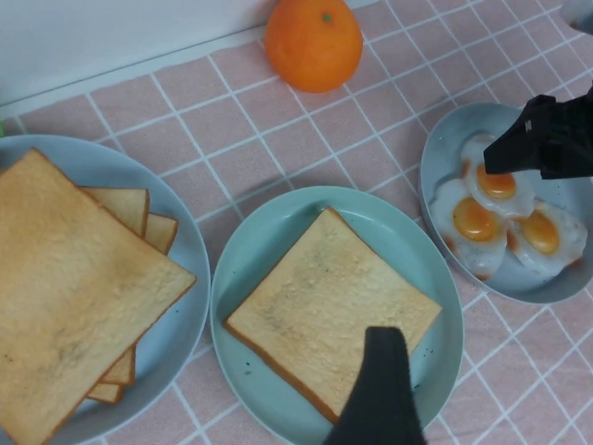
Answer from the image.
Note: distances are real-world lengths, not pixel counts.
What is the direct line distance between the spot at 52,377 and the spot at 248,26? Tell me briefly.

About 12.6 inches.

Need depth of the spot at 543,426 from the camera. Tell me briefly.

Its depth is about 16.7 inches.

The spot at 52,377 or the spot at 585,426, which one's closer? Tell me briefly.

The spot at 52,377 sits closer.

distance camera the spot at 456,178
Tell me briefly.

Its depth is about 19.2 inches.

